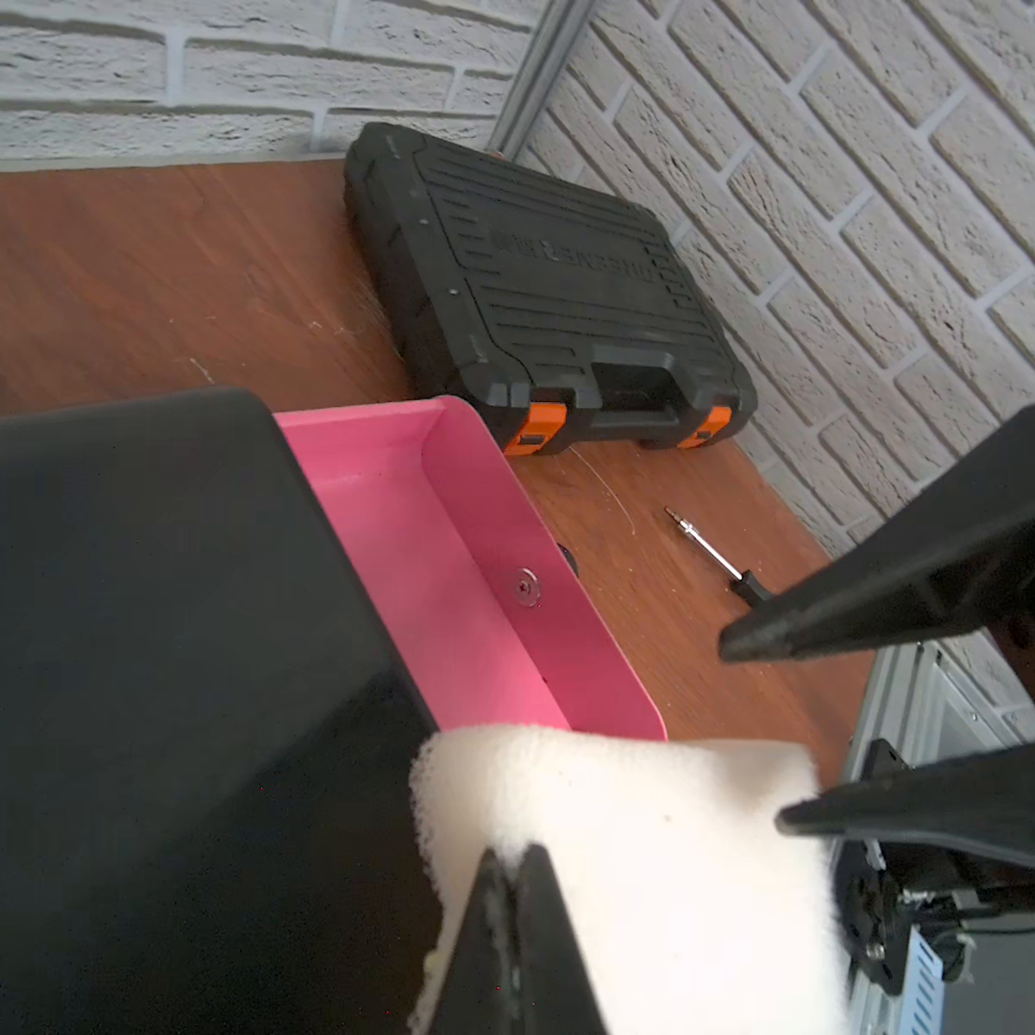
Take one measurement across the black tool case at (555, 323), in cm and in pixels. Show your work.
Physical size ≈ 38.6 cm
Edges: (368, 261), (754, 389)
Size in the image = √((754 − 368)² + (389 − 261)²) = 407 px
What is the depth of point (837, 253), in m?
0.59
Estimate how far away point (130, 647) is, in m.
0.12
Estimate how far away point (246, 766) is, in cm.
12.4
